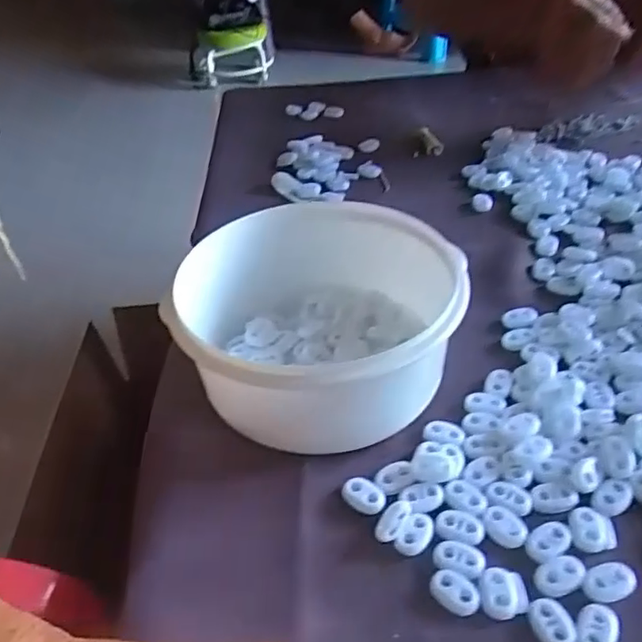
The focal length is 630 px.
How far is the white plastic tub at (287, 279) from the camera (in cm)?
36.9
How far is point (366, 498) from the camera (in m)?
0.318
